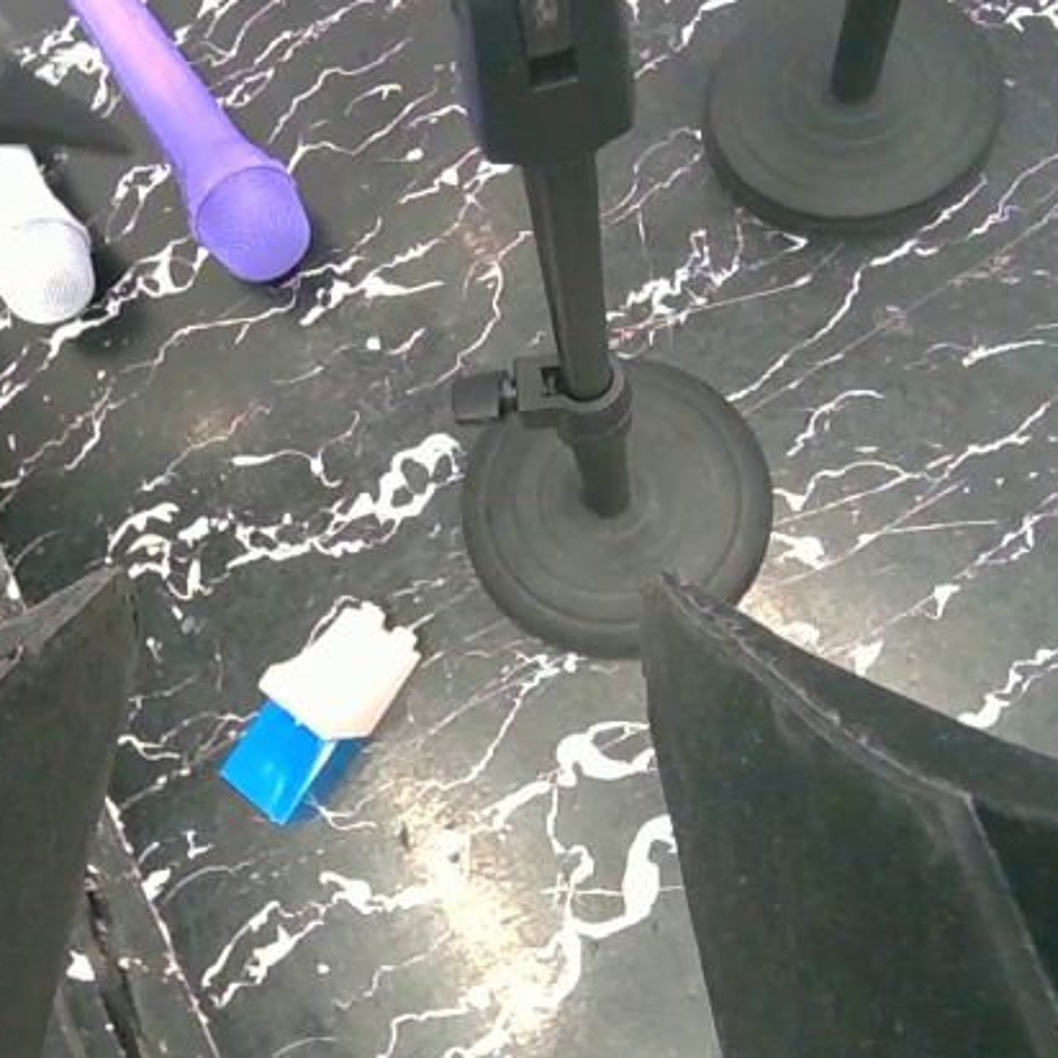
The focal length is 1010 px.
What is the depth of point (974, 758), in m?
0.08
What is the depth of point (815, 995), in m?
0.09
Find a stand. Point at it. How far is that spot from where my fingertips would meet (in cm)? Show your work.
Where the fingertips would meet: at (384, 596), depth: about 14.9 cm
Stand: at (858, 132), depth: about 37.9 cm
Forward = object depth - fingertip depth = 37.9 - 14.9 = 23.0 cm
Right of the fingertips: about 17.8 cm
Down from the fingertips: about -14.5 cm
Total distance = sqrt(forward^2 + right^2 + down^2) = sqrt(23.0^2 + 17.8^2 + (-14.5)^2) = 32.5 cm
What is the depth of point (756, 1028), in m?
0.10
